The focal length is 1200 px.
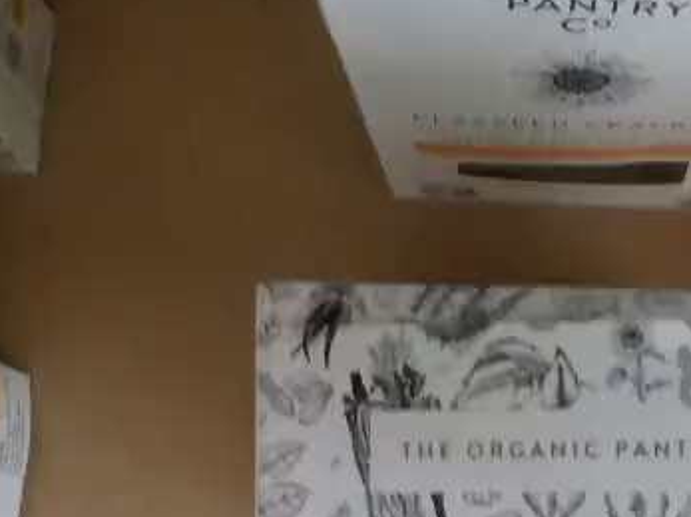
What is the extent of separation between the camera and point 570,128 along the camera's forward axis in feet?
1.068

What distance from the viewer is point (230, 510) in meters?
0.394

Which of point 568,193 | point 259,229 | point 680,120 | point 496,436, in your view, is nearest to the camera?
point 496,436

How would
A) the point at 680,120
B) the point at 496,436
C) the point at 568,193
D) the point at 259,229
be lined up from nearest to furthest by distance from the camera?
1. the point at 496,436
2. the point at 680,120
3. the point at 568,193
4. the point at 259,229

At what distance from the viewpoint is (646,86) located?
0.296 metres

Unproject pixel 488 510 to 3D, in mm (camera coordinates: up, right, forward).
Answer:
(-44, 25, 204)

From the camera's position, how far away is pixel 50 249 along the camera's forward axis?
1.383 feet

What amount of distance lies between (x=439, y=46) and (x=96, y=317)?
0.182 meters

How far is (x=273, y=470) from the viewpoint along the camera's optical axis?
0.696 ft

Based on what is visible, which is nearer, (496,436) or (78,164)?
(496,436)

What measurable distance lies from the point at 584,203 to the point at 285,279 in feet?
0.341

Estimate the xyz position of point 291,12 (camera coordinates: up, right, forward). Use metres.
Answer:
(0.086, -0.018, 0.436)

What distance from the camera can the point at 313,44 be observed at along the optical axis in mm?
432

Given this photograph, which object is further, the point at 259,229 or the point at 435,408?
the point at 259,229

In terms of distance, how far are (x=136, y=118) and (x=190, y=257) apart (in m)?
0.054

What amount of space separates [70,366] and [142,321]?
0.091ft

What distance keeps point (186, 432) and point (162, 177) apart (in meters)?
0.089

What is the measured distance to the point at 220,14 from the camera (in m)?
0.439

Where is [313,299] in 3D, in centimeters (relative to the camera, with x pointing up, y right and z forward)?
(-0.7, -0.6, 21.9)

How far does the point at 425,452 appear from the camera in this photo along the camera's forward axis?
0.208 meters

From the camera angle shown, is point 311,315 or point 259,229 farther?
point 259,229

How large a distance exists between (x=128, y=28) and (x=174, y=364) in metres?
0.122

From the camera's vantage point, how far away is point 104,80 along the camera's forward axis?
43.6 centimetres
